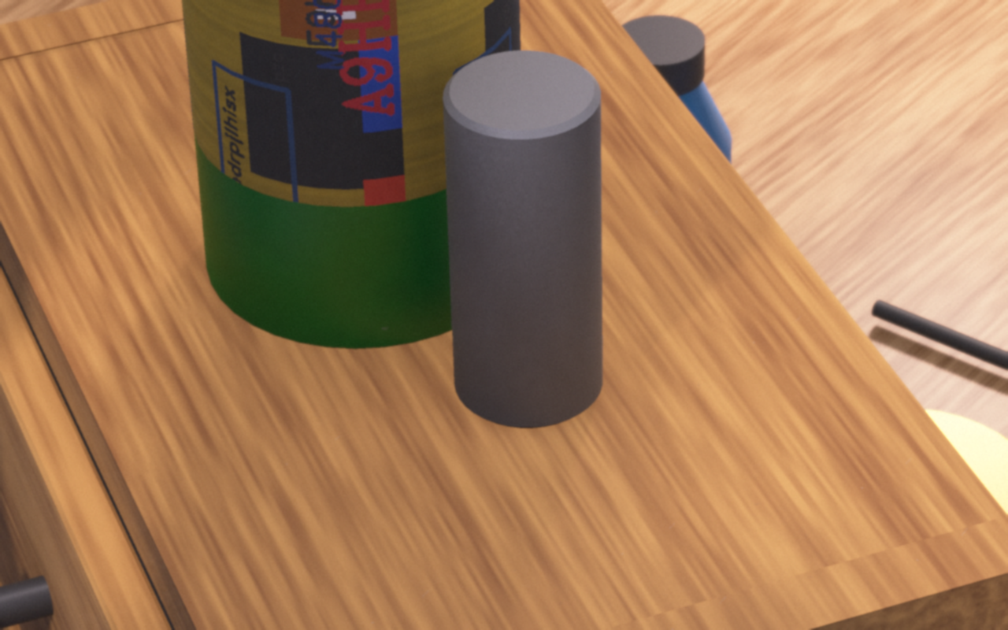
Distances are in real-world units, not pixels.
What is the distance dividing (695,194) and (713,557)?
0.13 metres

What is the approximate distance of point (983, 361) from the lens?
47.18 inches

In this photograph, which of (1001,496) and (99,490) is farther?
(1001,496)

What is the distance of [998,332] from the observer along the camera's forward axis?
121.8 cm

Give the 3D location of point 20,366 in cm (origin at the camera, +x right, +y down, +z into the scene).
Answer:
(-11.5, 1.2, 83.2)

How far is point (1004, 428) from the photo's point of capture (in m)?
1.18

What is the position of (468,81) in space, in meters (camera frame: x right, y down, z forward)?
(-0.007, -0.050, 0.747)

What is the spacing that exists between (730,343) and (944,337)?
1.356 feet

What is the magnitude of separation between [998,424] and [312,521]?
1.542 feet

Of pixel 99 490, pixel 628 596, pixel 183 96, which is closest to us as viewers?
pixel 628 596

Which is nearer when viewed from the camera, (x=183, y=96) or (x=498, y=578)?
(x=498, y=578)

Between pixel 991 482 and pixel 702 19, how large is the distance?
475 mm

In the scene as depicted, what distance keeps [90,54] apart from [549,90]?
20.2cm

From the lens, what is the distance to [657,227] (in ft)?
2.76

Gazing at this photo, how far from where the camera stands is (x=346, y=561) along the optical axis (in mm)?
745

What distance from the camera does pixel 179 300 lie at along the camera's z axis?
2.694ft

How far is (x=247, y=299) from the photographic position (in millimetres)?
809

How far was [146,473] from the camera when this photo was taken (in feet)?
2.53

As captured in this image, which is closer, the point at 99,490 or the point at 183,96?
the point at 99,490

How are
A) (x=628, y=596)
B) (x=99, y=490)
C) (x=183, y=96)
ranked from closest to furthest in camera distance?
1. (x=628, y=596)
2. (x=99, y=490)
3. (x=183, y=96)

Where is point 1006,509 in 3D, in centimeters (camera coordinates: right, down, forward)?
(13.3, 5.2, 93.3)

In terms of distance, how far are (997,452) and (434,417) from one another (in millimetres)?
225

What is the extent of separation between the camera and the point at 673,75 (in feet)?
3.69
